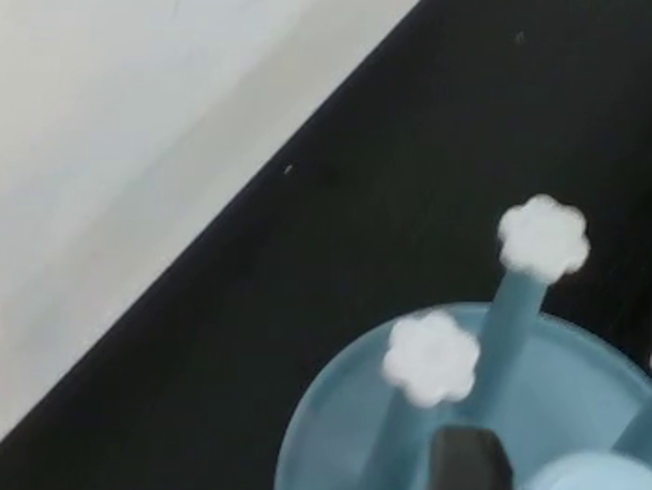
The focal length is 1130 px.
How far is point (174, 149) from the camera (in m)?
0.484
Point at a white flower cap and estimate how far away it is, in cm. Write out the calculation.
Position in the image: (429, 358)
Opposite edges: (430, 313), (430, 407)
Apparent size = 407 - 313 = 94 px
True size ≈ 3.0 cm
Distance from the camera = focal length · true size / apparent size = 1130 · 3.0 / 94 = 36.1 cm
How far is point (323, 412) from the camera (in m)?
0.517
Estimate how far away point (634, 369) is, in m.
0.525
